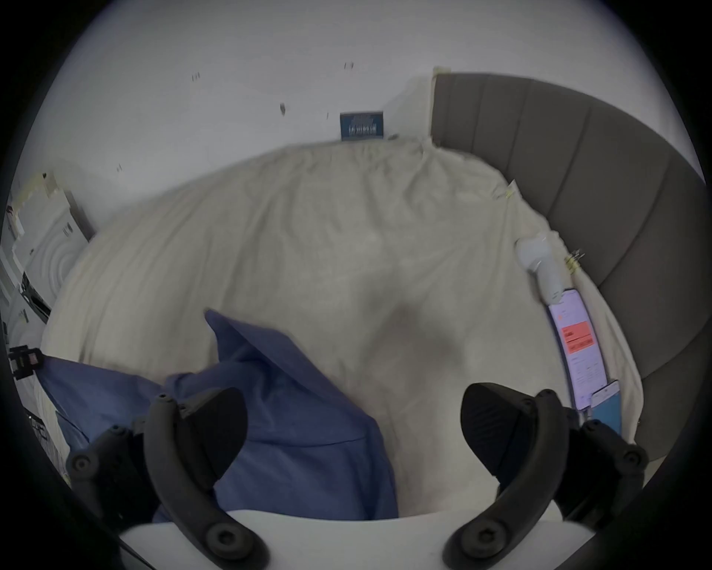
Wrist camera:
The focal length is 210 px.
Question: What's the 3D distance the spot at pixel (376, 369) to the spot at pixel (425, 225) (inches)? A rough figure will do. Leave out the unit.
Answer: 9

Question: What's the additional depth of the spot at pixel (425, 225) compared with the spot at pixel (376, 369) (inches)? A rough figure will do. Leave out the unit.
Answer: 4

Question: How far is it from the spot at pixel (288, 124) over to the spot at pixel (178, 216) (inches)? A rough figure will do. Leave out the unit.
Answer: 22

Question: How far away does the spot at pixel (238, 254) sit from the point where this was shot (inches)? A rough figure will do. Leave out the unit.
Answer: 11

Question: Could you estimate how far the spot at pixel (173, 251) is from the camera (inches)? A rough figure will do. Leave out the unit.
Answer: 12

Question: Depth reading at the spot at pixel (355, 334) (inches)? A rough figure will do. Leave out the unit.
Answer: 8

